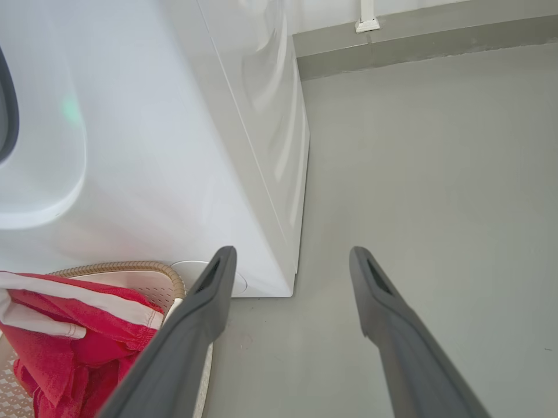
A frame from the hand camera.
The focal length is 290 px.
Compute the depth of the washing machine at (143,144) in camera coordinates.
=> around 22.1cm
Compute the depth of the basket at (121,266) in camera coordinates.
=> around 36.8cm
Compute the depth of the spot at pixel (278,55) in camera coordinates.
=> around 40.7cm
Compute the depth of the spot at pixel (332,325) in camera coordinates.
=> around 38.3cm
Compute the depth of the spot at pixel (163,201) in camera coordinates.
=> around 27.0cm
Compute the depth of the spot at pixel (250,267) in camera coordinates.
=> around 34.5cm
